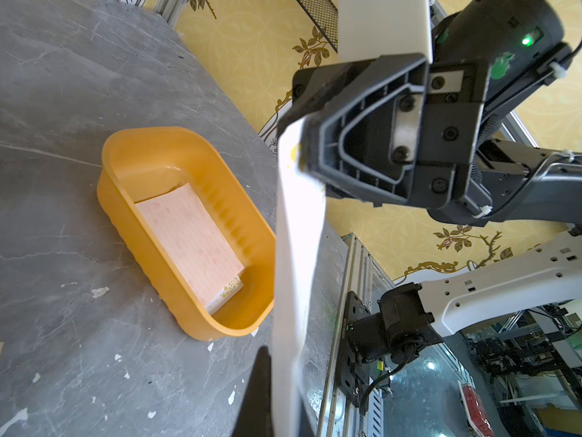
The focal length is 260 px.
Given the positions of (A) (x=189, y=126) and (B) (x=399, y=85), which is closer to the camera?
(B) (x=399, y=85)

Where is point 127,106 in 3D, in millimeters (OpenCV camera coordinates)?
(-246, -157, 370)

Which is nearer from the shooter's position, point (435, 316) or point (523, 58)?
point (523, 58)

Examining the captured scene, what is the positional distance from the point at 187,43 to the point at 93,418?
74.6 cm

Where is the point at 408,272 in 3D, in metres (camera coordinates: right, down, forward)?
(0.320, 0.139, 0.767)

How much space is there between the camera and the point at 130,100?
1.243ft

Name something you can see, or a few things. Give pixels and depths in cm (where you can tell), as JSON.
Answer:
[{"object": "mustard-yellow storage box", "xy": [116, 174]}, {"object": "pale pink sheet", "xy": [189, 244], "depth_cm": 31.8}]

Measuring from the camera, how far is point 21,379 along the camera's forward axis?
0.569ft

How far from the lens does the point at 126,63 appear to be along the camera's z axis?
0.415 m

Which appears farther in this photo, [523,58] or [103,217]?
[103,217]

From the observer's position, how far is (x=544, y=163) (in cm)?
21.3

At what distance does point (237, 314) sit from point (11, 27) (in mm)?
437

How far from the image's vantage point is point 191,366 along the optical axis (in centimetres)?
26.5

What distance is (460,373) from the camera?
803mm

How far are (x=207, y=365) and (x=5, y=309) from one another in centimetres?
18.0

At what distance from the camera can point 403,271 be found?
769mm

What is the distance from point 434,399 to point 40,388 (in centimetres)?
69.7

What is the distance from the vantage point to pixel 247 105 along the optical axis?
68.6 centimetres
